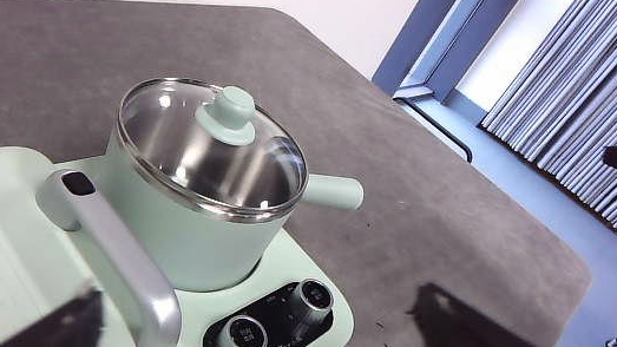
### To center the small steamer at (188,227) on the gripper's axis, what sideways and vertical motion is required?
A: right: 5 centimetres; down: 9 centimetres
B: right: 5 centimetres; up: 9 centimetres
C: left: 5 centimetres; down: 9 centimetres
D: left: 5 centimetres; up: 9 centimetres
C

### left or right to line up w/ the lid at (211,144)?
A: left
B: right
A

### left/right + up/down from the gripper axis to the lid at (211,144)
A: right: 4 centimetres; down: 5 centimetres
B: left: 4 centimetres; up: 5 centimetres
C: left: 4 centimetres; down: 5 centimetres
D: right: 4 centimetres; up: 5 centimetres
C

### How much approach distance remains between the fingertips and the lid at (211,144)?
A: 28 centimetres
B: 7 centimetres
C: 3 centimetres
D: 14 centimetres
A

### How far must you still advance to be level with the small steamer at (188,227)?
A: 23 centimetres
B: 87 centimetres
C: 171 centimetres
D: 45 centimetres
A

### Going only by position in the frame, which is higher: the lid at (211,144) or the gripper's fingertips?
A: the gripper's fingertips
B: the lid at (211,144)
B

